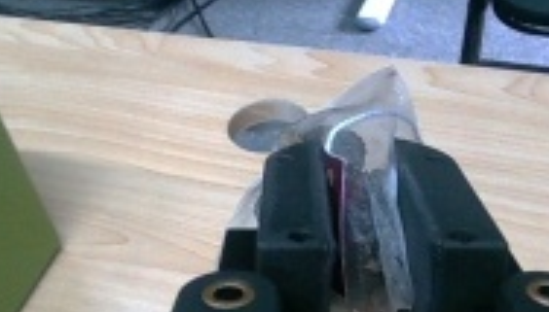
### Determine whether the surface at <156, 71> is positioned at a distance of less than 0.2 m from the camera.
no

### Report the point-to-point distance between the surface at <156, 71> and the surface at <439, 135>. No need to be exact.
0.20 m

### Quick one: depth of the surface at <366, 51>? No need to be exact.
1.50 m

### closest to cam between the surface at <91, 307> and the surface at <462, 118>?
the surface at <91, 307>

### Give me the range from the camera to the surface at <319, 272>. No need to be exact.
0.08 m

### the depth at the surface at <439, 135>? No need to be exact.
0.36 m

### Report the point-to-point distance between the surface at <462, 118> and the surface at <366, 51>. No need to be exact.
1.16 m

